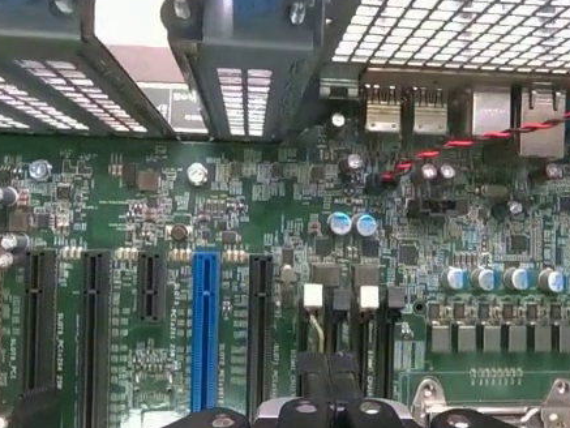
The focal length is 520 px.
From where the picture was taken, the spot at pixel (395, 363) is about 8.0 in away.
The estimated depth of the motherboard @ (140, 229) from the camera is 7.7 in.
Measured point to point, the spot at pixel (261, 319) and the motherboard @ (140, 229) are 2.3 in apart.
From the viewpoint of this photo, the spot at pixel (191, 376) is 7.6 in away.
The 3D distance between the spot at pixel (405, 116) and the spot at pixel (394, 209) comes to 1.4 in.
The camera sees the spot at pixel (405, 116) at a depth of 7.6 in.
Measured from the camera, the farther of the spot at pixel (261, 319) and the spot at pixel (245, 55) is the spot at pixel (261, 319).
